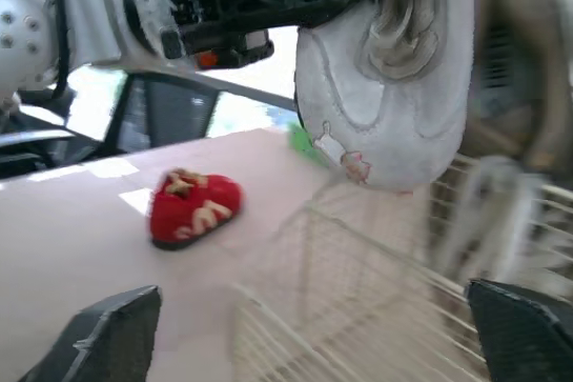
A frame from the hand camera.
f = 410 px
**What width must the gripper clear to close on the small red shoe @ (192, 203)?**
roughly 93 millimeters

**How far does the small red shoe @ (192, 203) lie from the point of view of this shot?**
roughly 445 millimeters

